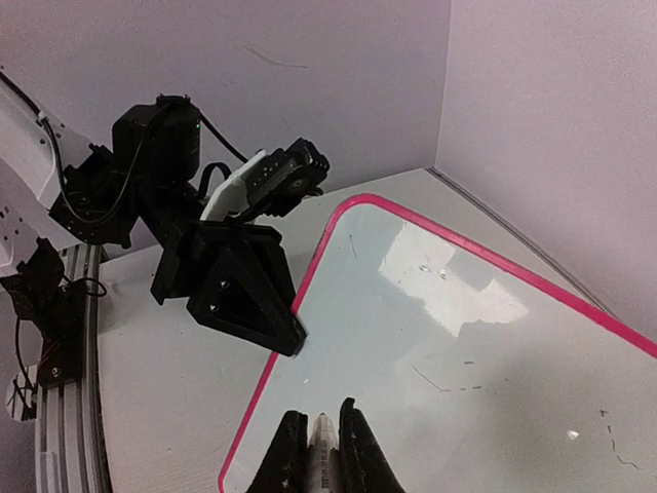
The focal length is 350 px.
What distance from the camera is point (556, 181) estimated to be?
510 mm

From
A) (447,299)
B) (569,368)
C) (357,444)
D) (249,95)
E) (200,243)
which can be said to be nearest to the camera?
(357,444)

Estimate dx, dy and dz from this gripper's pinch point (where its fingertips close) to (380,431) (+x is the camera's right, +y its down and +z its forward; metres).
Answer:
(0.033, 0.058, 0.094)

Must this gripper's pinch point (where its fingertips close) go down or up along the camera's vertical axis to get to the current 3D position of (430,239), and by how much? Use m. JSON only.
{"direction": "up", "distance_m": 0.055}

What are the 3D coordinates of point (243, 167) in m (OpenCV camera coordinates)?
(-0.051, -0.053, 0.228)

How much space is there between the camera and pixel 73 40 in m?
0.366

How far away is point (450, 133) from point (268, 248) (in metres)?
0.639

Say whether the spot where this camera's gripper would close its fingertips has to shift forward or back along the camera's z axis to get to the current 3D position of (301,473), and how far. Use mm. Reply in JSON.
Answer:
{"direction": "back", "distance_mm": 23}

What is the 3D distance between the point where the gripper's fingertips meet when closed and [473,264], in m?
0.111

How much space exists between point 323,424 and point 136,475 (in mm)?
357

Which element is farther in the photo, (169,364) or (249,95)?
(249,95)

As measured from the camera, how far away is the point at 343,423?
3.28 inches

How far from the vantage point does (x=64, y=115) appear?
1.391 ft

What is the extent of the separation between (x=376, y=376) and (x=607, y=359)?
0.126 m

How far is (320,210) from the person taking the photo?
2.180ft

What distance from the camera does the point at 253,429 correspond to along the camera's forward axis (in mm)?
249

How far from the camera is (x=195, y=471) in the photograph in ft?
1.011

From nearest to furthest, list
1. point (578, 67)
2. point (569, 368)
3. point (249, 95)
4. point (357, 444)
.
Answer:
point (357, 444)
point (569, 368)
point (578, 67)
point (249, 95)

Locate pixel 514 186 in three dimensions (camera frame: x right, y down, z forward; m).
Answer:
(0.375, -0.118, 0.610)

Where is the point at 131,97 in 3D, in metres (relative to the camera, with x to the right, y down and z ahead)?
(-0.294, -0.233, 0.463)

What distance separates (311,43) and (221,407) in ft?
1.856

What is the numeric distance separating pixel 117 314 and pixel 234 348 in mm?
207

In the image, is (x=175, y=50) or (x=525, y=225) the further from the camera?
(x=525, y=225)

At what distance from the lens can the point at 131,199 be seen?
0.892 feet

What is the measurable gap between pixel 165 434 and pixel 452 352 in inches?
13.33

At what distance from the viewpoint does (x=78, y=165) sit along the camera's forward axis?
0.856 ft

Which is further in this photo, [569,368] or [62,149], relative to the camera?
[62,149]
